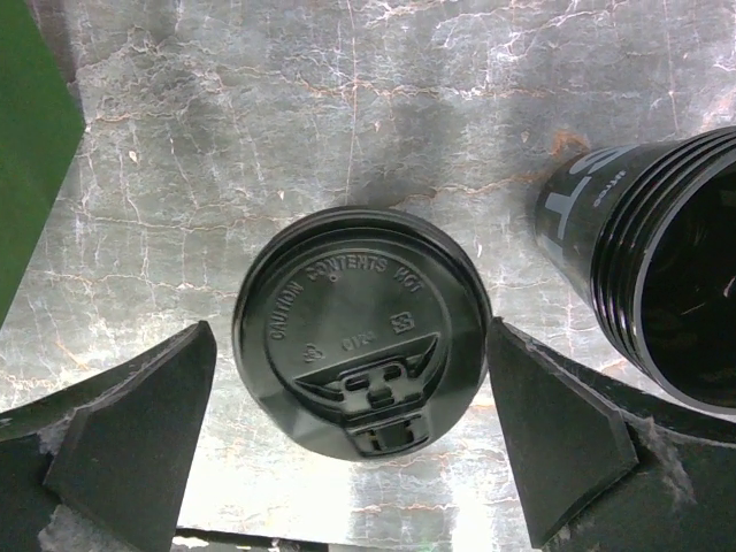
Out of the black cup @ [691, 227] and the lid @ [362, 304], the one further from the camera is the black cup.
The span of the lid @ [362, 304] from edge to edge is 7.8 centimeters.
